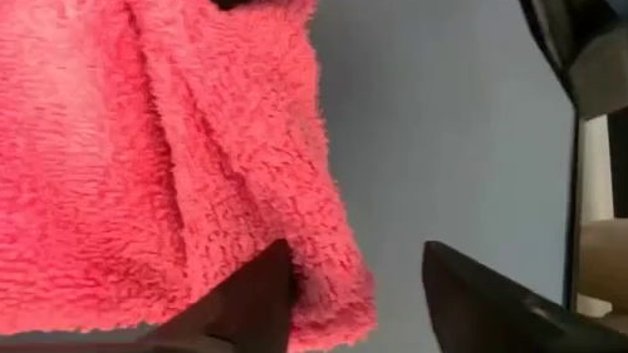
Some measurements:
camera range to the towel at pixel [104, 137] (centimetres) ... 11
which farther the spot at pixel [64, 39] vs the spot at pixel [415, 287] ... spot at pixel [415, 287]
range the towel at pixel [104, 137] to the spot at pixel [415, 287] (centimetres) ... 14
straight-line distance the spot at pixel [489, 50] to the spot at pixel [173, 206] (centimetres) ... 19
